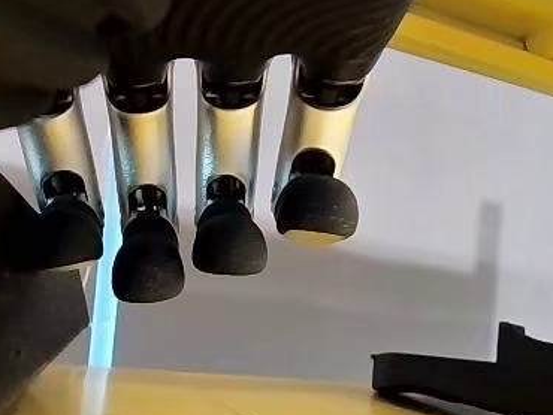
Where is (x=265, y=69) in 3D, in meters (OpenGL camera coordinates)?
(-0.003, 0.027, -0.101)

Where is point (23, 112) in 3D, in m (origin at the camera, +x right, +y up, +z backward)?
(-0.036, 0.014, -0.066)

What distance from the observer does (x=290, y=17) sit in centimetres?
7.9

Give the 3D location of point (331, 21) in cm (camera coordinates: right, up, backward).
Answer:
(0.8, 2.9, -8.1)

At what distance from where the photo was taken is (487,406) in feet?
0.782

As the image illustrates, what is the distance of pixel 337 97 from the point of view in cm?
11.3

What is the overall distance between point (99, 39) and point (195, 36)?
0.020 metres

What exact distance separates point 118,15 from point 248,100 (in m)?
0.059

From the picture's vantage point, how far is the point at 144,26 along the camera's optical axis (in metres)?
0.064

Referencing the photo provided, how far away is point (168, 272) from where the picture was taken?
0.360 feet

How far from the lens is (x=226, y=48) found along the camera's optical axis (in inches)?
3.26

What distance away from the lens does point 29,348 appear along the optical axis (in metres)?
0.115

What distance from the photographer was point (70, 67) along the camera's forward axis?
61 mm

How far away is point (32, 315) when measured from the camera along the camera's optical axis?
0.120 meters
